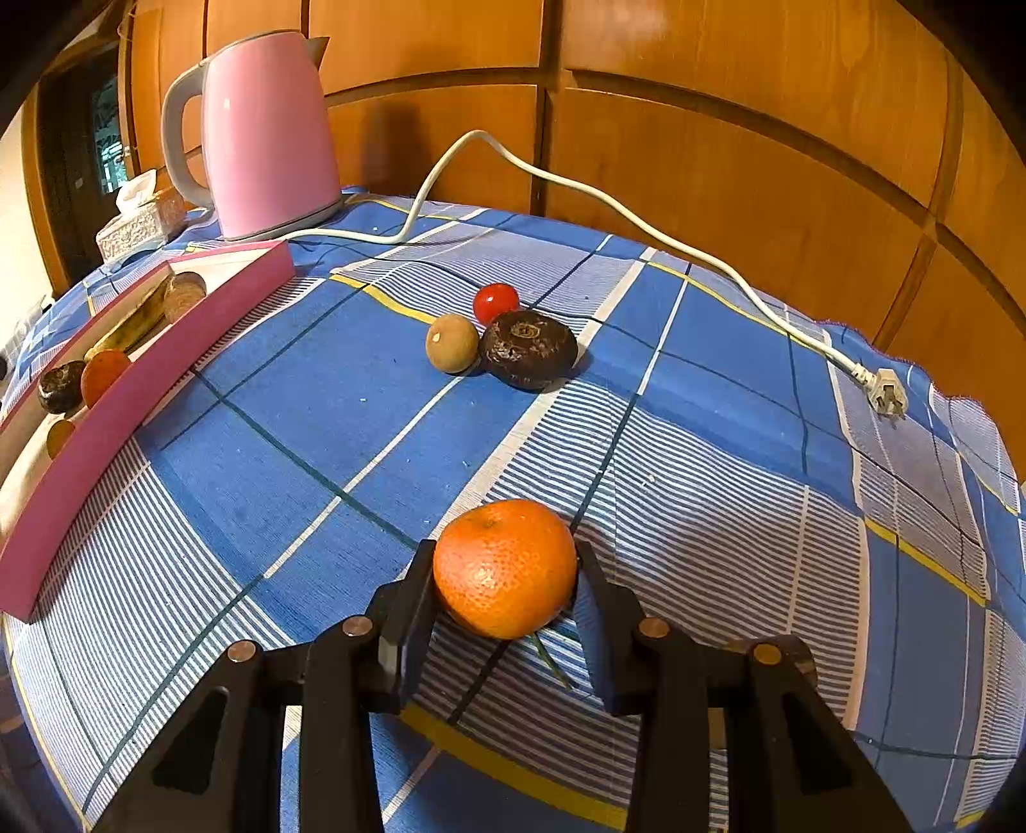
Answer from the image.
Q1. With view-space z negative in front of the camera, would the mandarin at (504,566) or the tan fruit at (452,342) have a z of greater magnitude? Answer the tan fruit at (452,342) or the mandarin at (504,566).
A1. the tan fruit

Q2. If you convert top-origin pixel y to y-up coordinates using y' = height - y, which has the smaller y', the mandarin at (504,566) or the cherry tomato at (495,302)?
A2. the mandarin

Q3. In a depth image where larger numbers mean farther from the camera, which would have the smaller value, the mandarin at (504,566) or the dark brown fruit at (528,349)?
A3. the mandarin

